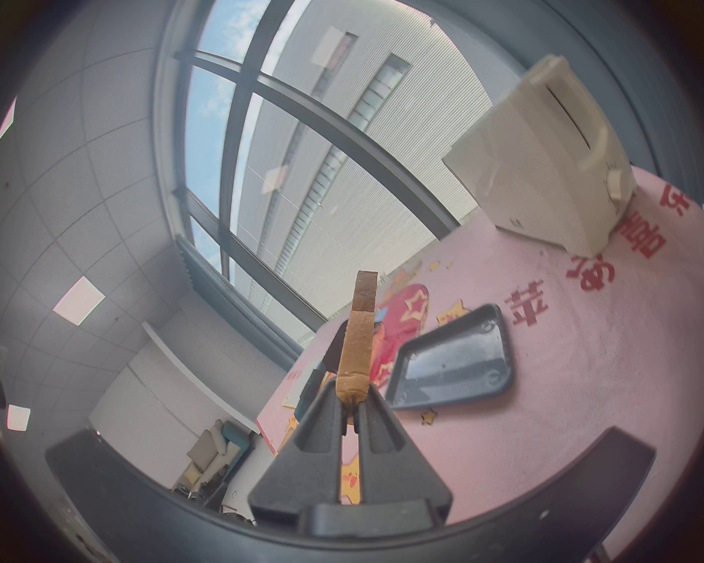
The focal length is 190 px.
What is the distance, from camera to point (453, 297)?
0.907 ft

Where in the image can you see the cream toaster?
(549,168)

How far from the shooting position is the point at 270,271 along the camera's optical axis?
1766 mm

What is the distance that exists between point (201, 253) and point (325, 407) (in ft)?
9.77

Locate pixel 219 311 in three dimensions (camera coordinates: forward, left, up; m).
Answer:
(2.975, 2.378, -0.550)

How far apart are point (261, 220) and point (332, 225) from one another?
26.10 inches

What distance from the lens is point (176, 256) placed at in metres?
2.16

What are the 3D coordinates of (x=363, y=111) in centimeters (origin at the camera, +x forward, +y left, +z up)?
(65.1, -5.4, 73.4)

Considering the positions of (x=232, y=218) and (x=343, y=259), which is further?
(x=232, y=218)

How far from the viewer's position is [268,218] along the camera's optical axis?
4.249 ft

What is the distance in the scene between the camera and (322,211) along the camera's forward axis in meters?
1.04

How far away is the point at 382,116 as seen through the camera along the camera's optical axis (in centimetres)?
62.6

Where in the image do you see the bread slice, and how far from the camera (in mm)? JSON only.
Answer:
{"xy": [357, 337], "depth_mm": 87}

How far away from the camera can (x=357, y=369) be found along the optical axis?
77 mm

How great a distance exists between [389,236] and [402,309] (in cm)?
63.9

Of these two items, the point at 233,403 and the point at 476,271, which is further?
the point at 233,403

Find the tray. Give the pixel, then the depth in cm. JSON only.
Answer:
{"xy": [455, 358], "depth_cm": 18.8}

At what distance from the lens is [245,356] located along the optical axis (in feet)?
10.34

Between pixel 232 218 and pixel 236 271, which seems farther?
pixel 236 271

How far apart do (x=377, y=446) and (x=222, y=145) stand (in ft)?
5.06
